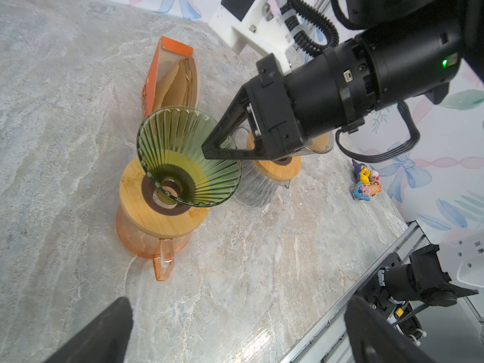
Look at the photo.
| the round wooden collar at (168,227) ahead of fingertips along the gripper's pointing direction | 12.6 cm |
| tip-to-orange box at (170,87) offset | left: 11.0 cm, up: 5.1 cm, forward: 32.6 cm |
| required lateral move for the round wooden collar at (168,227) | left |
